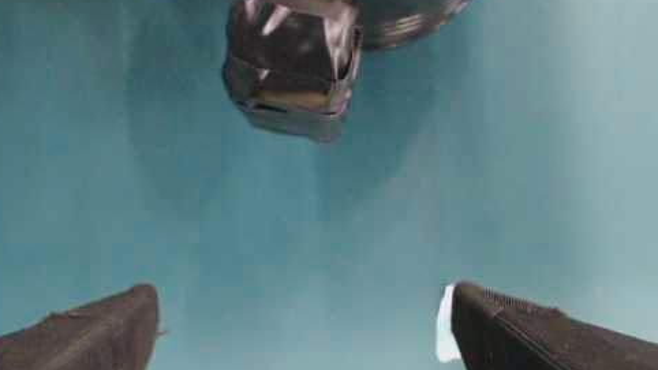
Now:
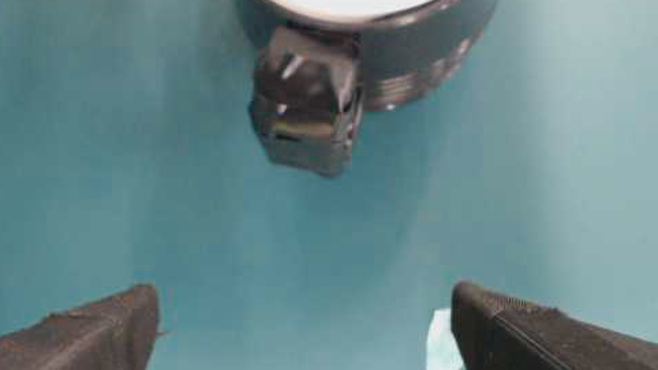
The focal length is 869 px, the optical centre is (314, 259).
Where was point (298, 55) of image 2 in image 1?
[281, 5]
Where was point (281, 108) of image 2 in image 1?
[262, 73]
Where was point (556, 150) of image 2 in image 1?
[588, 97]
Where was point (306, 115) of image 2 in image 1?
[292, 82]
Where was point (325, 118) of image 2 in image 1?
[317, 86]
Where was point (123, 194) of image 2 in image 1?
[84, 155]
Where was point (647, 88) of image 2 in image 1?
out of view
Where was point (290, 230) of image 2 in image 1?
[278, 194]
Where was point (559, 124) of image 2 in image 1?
[592, 65]
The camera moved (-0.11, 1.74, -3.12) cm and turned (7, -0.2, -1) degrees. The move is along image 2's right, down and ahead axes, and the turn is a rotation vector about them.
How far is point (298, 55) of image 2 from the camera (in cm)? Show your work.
Match in image 1: (281, 5)
Lens distortion: small
Without the rotation = (281, 5) rotated by (-7, 0.2, 1) degrees = (288, 116)
Disparity in y = 116 - 55 = 61 px
Pixels from centre = 116 - 259 = -143 px
Depth = (focal length · move down - pixels from centre · move ahead) / disparity = (869 · 1.74 - (-143) · (-3.12)) / 61 = (1512.06 - 446.16) / 61 = 1065.9 / 61 = 17.5 cm
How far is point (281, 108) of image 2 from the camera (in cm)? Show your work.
Match in image 1: (262, 73)
Lens distortion: small
Without the rotation = (262, 73) rotated by (-7, 0.2, 1) degrees = (268, 181)
Disparity in y = 181 - 108 = 73 px
Pixels from centre = 181 - 259 = -78 px
Depth = (focal length · move down - pixels from centre · move ahead) / disparity = (869 · 1.74 - (-78) · (-3.12)) / 73 = (1512.06 - 243.36) / 73 = 1268.7 / 73 = 17.4 cm
